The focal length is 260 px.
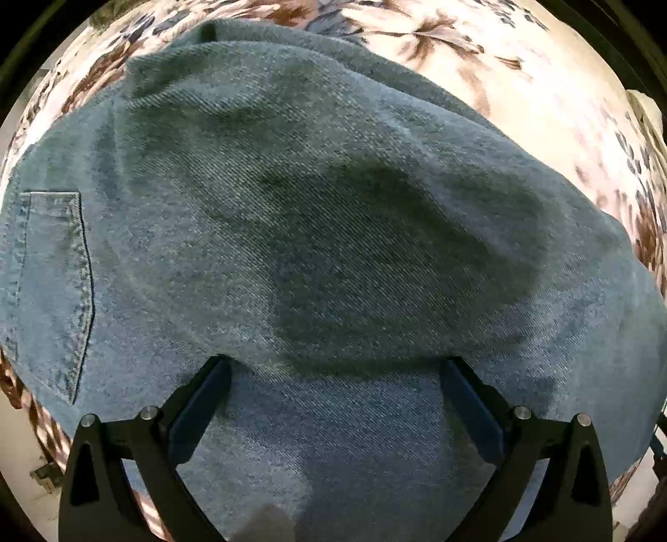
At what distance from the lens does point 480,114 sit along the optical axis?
0.310 feet

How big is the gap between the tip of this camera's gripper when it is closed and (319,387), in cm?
3.3

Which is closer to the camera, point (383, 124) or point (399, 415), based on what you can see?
point (383, 124)

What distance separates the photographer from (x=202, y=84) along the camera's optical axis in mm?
73

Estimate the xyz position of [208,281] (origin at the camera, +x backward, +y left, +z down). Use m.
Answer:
(-0.093, 0.051, 0.000)

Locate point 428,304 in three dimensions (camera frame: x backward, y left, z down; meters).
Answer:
(-0.093, -0.036, 0.008)

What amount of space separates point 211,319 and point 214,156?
0.065 metres

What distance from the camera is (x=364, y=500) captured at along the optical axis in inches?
4.01

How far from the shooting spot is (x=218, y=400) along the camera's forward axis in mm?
89

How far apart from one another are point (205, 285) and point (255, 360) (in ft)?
0.120

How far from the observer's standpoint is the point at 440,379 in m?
0.100

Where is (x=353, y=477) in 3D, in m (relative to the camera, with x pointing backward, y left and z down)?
(-0.101, -0.009, 0.098)

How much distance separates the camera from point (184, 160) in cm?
8.3

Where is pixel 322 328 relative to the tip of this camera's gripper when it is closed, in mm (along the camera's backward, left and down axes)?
(36, 5, -17)

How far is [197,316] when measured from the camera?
95mm

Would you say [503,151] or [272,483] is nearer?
[503,151]

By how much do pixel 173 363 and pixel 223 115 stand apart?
0.108 metres

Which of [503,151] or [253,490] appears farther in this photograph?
[253,490]

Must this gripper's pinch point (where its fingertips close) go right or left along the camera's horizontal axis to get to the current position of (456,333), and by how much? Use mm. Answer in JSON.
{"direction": "right", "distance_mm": 50}

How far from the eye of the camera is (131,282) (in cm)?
9.3

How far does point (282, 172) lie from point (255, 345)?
0.067 metres

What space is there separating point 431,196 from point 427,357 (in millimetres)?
64

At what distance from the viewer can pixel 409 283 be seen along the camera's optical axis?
0.092m

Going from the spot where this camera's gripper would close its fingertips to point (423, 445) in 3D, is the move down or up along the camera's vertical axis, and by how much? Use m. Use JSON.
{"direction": "down", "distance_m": 0.044}

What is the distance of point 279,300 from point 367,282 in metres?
0.033
